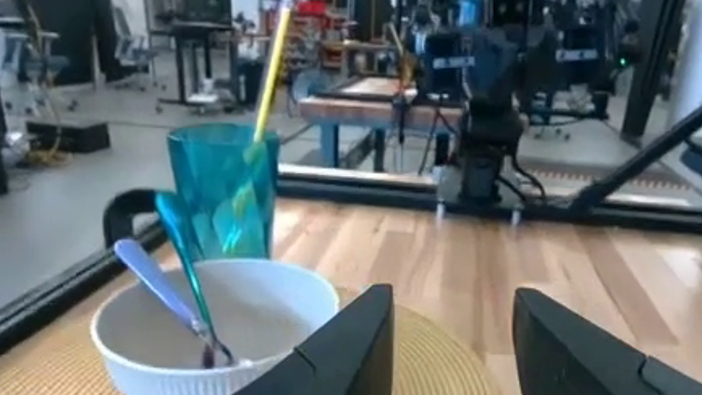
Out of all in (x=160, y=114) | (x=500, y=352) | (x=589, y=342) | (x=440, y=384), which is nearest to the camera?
(x=589, y=342)

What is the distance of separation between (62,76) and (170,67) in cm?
104.1

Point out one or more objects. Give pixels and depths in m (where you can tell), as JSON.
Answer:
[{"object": "yellow stick", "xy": [270, 70]}, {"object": "purple-handled spoon", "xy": [167, 298], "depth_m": 0.377}]

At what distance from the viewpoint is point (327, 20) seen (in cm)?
494.7

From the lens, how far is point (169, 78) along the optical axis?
5522mm

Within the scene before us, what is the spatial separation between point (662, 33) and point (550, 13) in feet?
14.517

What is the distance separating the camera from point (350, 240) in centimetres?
65.1

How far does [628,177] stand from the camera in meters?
0.686

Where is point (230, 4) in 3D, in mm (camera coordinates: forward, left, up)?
(5106, 1089, 1783)

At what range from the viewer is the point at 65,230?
116.40 inches

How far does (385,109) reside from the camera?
1.763m

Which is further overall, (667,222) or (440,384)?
(667,222)

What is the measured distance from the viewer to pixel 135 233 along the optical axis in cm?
64.3

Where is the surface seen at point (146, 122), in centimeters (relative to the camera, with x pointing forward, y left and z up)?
(528.0, 191.3, 70.5)

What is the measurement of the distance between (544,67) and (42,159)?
4.336 meters

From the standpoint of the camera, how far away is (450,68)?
567 millimetres

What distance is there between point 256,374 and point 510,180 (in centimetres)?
56.8

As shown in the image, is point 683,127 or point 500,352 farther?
point 683,127
